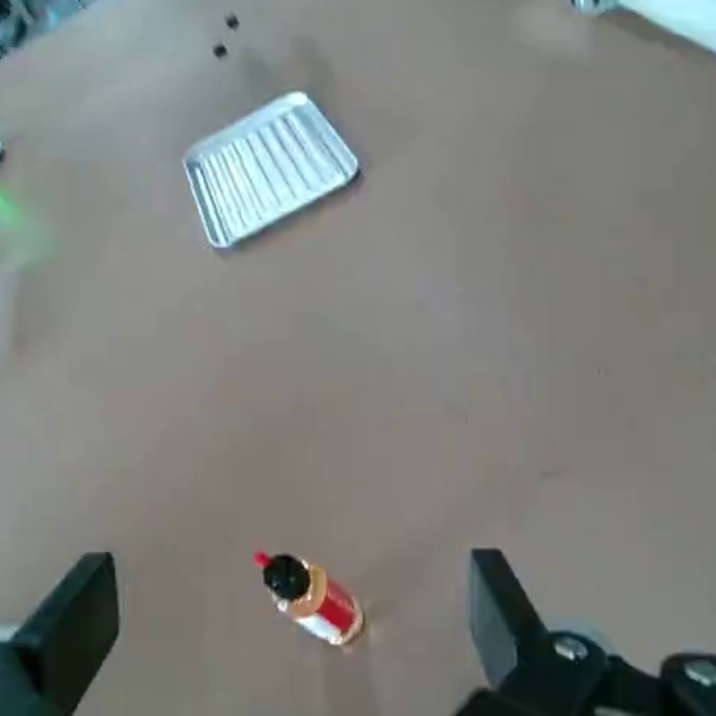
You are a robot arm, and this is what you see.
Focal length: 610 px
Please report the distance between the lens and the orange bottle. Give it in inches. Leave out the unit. 13.7
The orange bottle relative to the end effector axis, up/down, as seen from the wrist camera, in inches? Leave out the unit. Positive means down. 4.5
